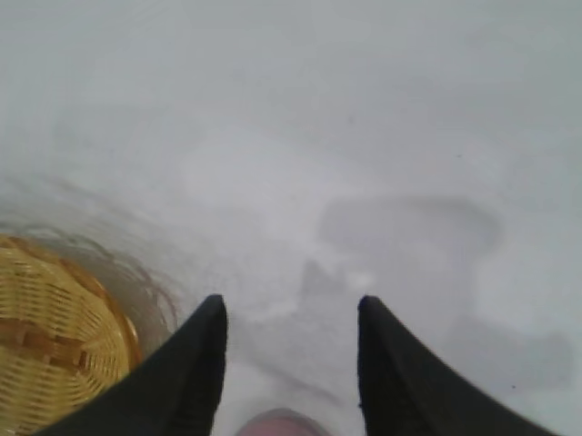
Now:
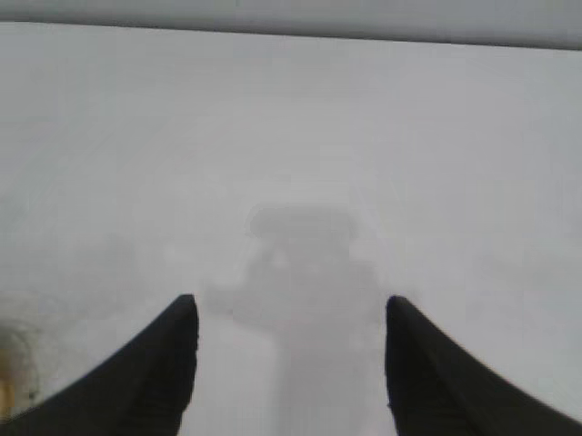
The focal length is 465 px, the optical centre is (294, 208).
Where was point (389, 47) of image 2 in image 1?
out of view
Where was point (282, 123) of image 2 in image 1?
out of view
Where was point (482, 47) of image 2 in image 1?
out of view
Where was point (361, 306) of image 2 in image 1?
out of view
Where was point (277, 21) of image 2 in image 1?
out of view
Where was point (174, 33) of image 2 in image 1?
out of view
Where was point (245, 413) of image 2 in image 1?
out of view
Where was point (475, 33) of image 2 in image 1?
out of view
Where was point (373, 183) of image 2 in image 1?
out of view
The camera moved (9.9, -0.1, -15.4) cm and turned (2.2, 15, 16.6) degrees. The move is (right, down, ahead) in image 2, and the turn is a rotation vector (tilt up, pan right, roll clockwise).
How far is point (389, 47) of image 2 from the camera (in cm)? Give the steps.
Same point in image 1: out of view, so can't triangulate
Estimated depth ≈ 44.8 cm
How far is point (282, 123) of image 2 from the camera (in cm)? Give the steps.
Same point in image 1: out of view, so can't triangulate
Estimated depth ≈ 43.1 cm
